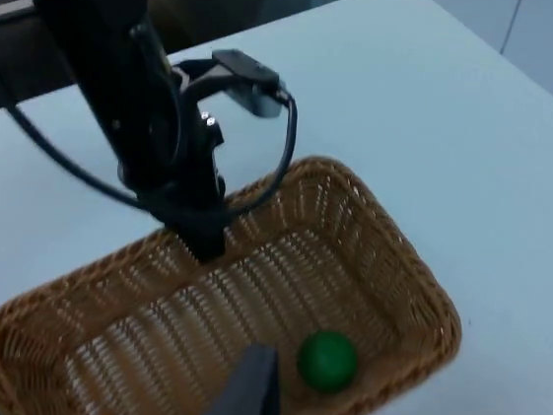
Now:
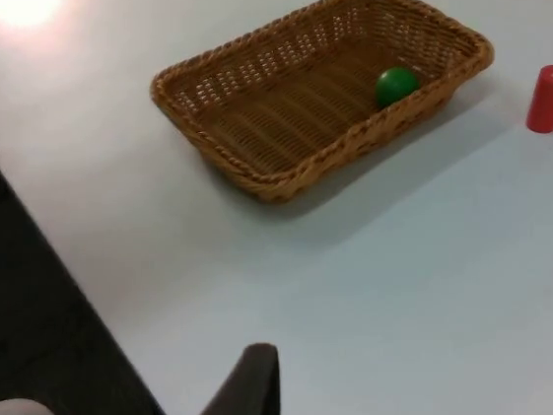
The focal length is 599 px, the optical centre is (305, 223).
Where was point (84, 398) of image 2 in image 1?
out of view
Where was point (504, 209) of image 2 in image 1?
out of view
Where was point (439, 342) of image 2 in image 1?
out of view
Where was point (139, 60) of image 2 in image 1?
hidden
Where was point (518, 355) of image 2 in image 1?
out of view
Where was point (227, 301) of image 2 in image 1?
out of view
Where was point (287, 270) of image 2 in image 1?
out of view
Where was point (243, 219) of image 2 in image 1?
out of view
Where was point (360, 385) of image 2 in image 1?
out of view
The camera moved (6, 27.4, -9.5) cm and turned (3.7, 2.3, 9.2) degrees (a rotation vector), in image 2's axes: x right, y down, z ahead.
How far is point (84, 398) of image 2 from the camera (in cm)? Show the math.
Same point in image 1: out of view, so can't triangulate
Estimated depth ≈ 125.7 cm
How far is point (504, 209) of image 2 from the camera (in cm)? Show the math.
Same point in image 1: out of view, so can't triangulate
Estimated depth ≈ 52.2 cm
